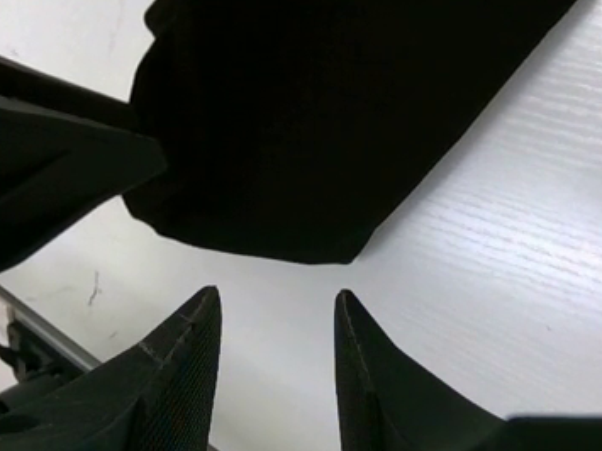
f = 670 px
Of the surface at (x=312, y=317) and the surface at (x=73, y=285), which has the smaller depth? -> The surface at (x=312, y=317).
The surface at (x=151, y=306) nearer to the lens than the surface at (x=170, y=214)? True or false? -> False.
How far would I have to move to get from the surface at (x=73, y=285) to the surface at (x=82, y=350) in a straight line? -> About 65 millimeters.
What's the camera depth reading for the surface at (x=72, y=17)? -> About 443 millimeters.
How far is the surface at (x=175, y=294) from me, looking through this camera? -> About 460 millimeters.
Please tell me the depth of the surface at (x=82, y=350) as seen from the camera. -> About 585 millimeters.
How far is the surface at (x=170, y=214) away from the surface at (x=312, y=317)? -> About 107 millimeters.
